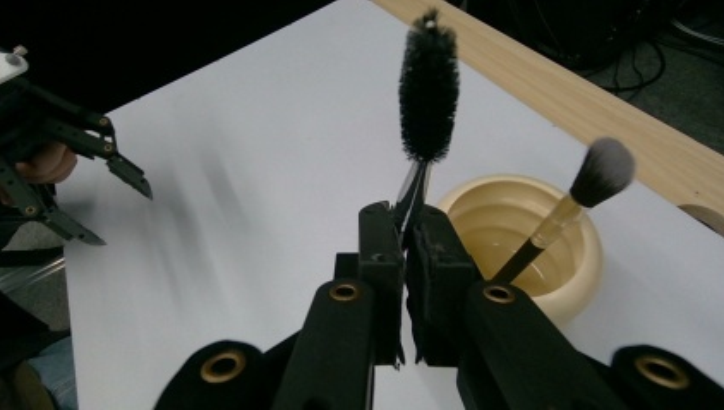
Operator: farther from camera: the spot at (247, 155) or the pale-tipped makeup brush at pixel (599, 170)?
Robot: the spot at (247, 155)
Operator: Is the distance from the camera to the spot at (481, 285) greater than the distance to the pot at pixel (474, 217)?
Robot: no
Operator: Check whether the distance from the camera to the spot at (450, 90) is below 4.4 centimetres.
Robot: no
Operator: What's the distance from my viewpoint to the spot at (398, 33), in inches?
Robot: ~20.2 inches
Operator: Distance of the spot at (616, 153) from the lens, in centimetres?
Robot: ~17.2 centimetres
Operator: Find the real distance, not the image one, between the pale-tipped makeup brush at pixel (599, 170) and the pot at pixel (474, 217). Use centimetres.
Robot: ~9.8 centimetres
